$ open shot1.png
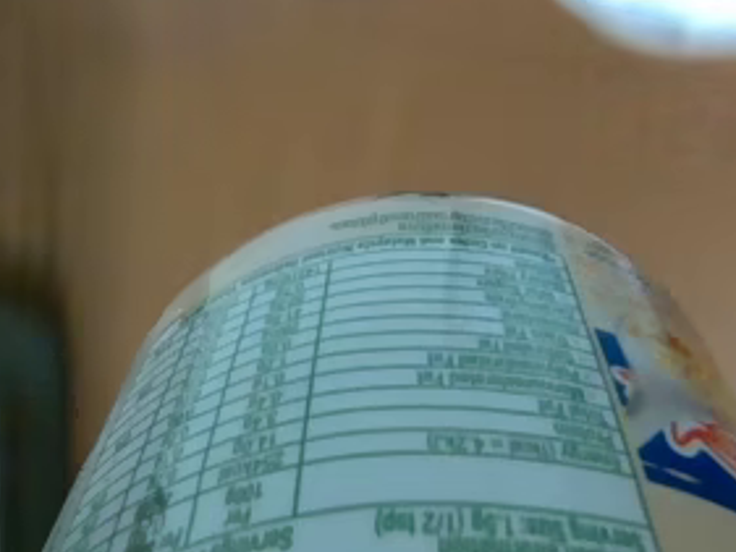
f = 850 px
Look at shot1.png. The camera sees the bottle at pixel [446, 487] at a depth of 0.059m.
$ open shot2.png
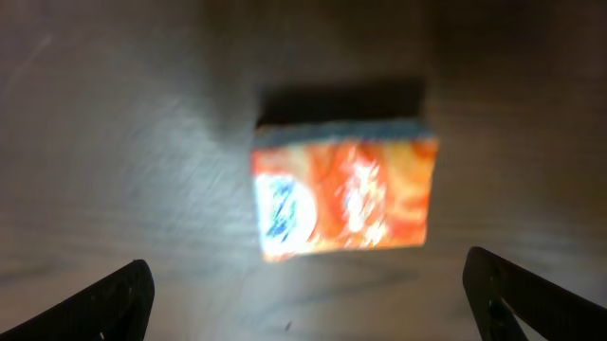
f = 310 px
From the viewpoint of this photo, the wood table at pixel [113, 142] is 0.138m away.
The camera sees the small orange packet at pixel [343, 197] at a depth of 0.125m.
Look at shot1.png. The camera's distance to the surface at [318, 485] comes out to 0.061m.
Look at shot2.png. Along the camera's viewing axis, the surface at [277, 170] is 0.120m out.
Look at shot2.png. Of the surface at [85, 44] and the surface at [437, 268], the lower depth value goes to the surface at [85, 44].
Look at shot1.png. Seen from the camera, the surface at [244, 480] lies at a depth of 0.064m.
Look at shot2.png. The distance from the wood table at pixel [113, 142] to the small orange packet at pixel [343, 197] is 0.106m.
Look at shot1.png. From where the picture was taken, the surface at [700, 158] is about 0.220m away.
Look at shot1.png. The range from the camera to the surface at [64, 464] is 0.488m.
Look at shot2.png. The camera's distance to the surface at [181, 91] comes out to 0.131m.
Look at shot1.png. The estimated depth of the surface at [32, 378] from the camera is 0.469m.
